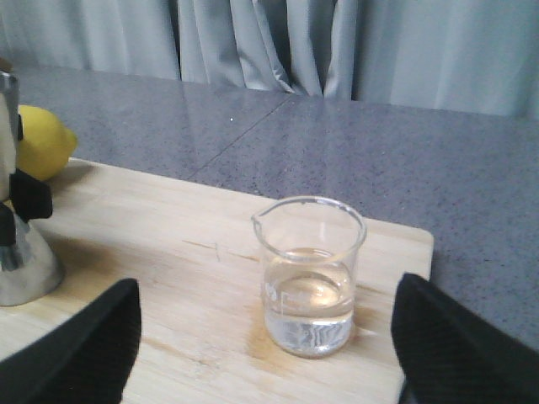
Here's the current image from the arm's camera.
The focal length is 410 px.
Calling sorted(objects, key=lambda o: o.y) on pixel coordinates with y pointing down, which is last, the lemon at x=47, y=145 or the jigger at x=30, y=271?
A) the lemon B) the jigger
B

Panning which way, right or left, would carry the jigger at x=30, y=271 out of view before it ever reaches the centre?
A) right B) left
A

